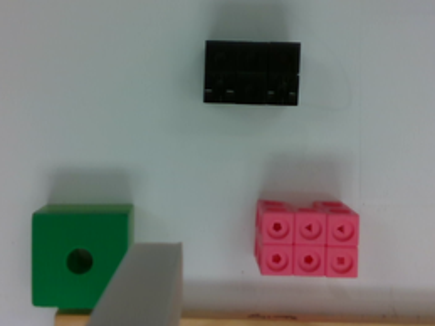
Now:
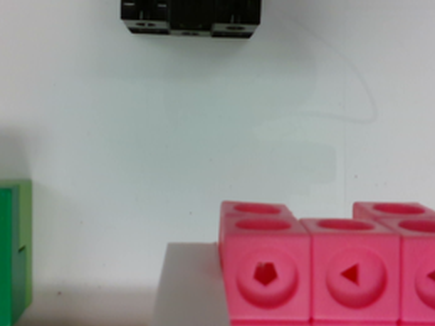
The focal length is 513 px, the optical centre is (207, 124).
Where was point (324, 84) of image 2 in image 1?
[342, 139]
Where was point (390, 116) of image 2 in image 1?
[389, 162]
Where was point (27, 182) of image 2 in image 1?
[131, 206]
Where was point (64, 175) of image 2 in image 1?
[156, 202]
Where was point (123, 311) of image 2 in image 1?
[196, 298]
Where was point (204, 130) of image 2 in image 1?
[254, 171]
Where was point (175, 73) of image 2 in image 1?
[234, 130]
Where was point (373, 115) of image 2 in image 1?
[377, 161]
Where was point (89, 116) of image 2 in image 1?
[174, 161]
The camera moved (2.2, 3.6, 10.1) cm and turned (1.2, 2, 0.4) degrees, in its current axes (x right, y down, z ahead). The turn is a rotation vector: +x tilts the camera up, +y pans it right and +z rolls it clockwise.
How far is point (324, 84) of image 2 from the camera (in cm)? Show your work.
Same point in image 1: (342, 139)
Lens distortion: small
Without the rotation = (342, 139) rotated by (-1.2, -2, -0.4) degrees = (323, 149)
Parallax in y = 149 - 84 = 65 px
Pixels from centre = 149 - 124 = 25 px
Depth = (focal length * move down - pixels from centre * move ahead) / parallax = (513 * 3.6 - 25 * 10.1) / 65 = (1846.8 - 252.5) / 65 = 1594.3 / 65 = 24.5 cm
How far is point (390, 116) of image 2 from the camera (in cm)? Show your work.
Same point in image 1: (389, 162)
Lens distortion: small
Without the rotation = (389, 162) rotated by (-1.2, -2, -0.4) degrees = (370, 171)
Parallax in y = 171 - 116 = 55 px
Pixels from centre = 171 - 124 = 47 px
Depth = (focal length * move down - pixels from centre * move ahead) / parallax = (513 * 3.6 - 47 * 10.1) / 55 = (1846.8 - 474.7) / 55 = 1372.1 / 55 = 24.9 cm
